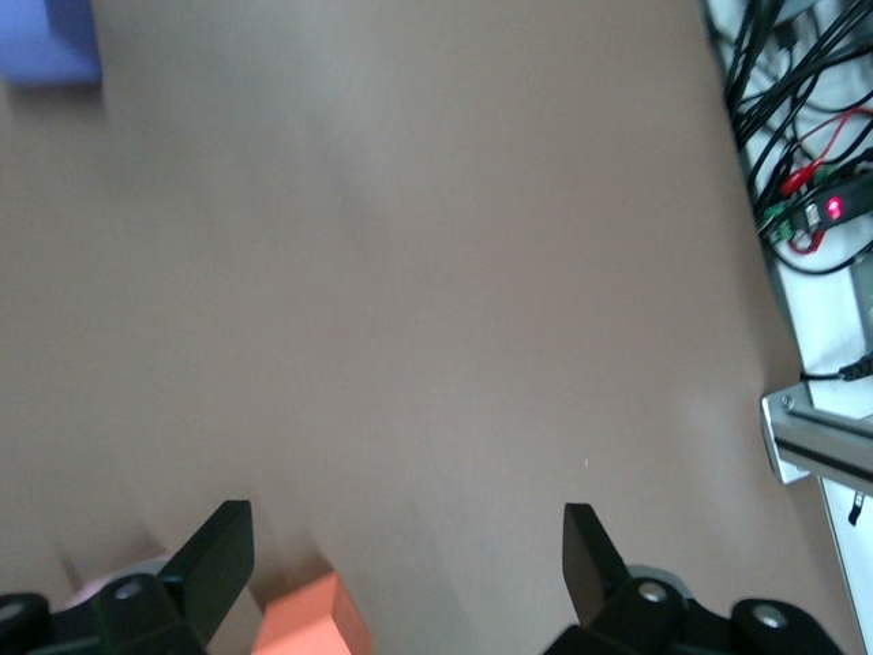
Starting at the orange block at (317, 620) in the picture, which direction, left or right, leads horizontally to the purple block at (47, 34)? left
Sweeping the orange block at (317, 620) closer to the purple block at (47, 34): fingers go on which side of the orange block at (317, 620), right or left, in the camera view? right
